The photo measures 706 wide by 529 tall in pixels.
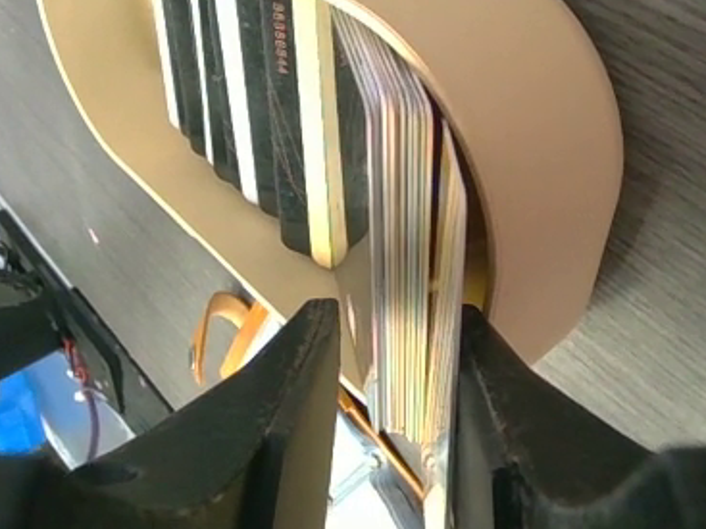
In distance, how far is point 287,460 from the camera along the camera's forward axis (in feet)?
0.271

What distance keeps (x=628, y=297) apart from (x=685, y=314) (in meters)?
0.014

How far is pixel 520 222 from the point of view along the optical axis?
5.42 inches

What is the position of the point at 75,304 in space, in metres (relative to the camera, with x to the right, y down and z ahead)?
(-0.203, 0.029, 0.631)

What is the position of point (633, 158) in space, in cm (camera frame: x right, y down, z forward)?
(5.5, -2.1, 15.7)

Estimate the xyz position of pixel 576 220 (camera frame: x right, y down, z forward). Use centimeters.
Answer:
(4.1, -0.8, 14.9)

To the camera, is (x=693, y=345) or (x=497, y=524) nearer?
(x=497, y=524)

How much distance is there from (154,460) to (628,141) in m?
0.113

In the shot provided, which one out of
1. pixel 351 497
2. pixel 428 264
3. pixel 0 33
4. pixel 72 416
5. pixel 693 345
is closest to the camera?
pixel 428 264

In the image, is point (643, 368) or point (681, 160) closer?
point (681, 160)

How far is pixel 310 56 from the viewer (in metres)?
0.183

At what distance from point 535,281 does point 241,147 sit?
4.22 inches

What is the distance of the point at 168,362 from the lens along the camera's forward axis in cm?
51.2

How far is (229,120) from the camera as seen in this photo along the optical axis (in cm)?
22.8

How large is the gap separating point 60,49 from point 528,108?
0.183 metres

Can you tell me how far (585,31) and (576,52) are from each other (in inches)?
0.53

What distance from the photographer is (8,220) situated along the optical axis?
0.693 meters

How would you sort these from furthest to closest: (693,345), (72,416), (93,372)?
(72,416)
(93,372)
(693,345)

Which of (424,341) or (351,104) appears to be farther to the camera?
(351,104)

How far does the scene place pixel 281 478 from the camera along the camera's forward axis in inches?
3.16

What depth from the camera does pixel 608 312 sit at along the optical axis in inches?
7.22

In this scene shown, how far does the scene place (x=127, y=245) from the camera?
46.3 cm

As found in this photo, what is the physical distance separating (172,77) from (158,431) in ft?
0.588
